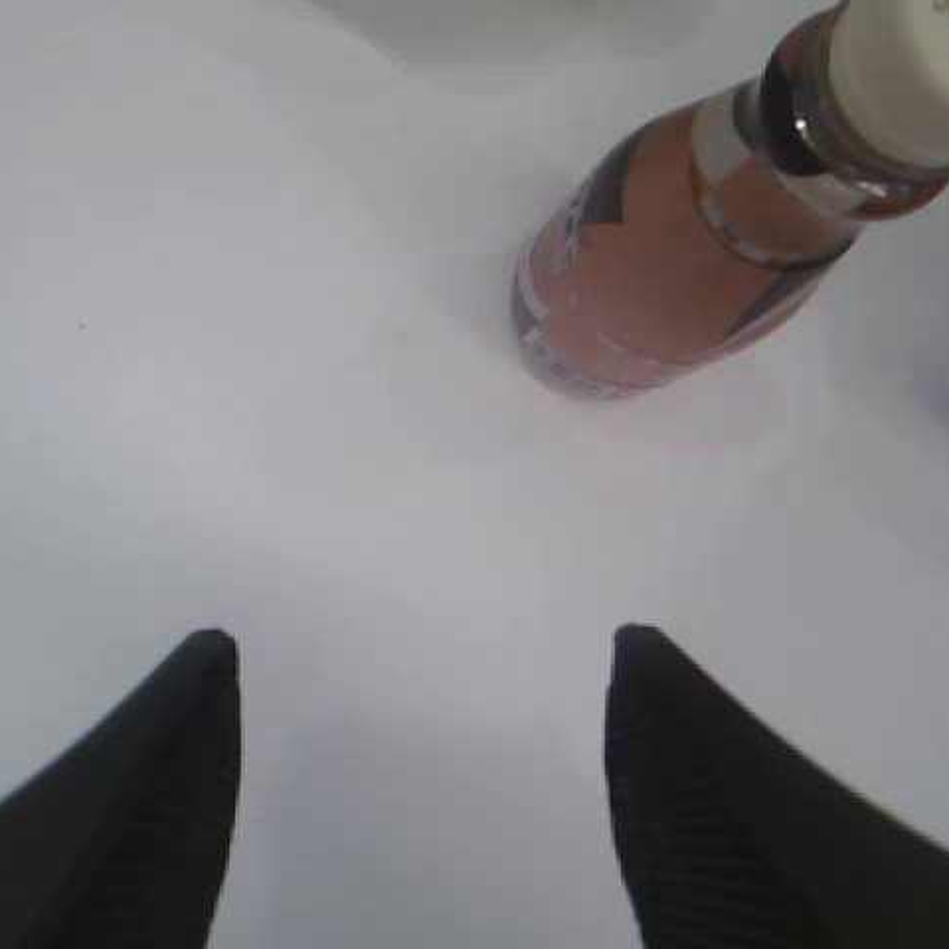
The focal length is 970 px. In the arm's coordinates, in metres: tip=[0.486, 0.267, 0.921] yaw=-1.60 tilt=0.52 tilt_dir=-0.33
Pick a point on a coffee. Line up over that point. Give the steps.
Coffee: at (685, 238)
Going straight down, the gripper lands at: (323, 626)
Error right in the picture ≈ 0.061 m
Error up in the picture ≈ 0.082 m
Picture right, in the arm's axes = (cos(yaw), sin(yaw)) = (cos(-1.60), sin(-1.60)) = (-0.029, -1.000)
Picture up, in the arm's axes = (-sin(yaw), cos(yaw)) = (1.000, -0.029)
Move = error right × picture right + error up × picture up = 0.061 × (-0.029, -1.000) + 0.082 × (1.000, -0.029) = (0.080, -0.063) m
Target = tip + move = (0.486, 0.267) + (0.080, -0.063) = (0.566, 0.204) m
Length of the move = √(0.080² + (-0.063)²) = 0.102 m
Already lined up (within 0.02 m)? 0.102 ≥ 0.02, so no
